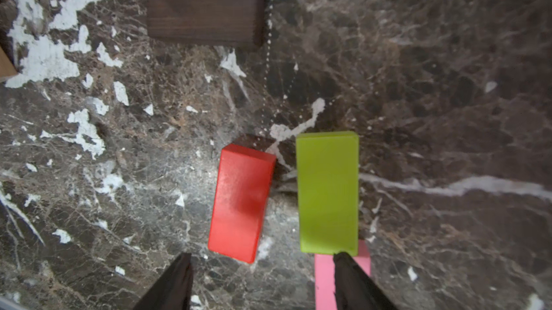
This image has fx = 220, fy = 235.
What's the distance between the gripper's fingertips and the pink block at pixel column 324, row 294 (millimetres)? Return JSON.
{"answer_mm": 55}

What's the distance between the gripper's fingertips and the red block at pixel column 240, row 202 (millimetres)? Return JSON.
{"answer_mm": 35}

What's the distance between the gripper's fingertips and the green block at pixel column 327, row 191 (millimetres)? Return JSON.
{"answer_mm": 46}

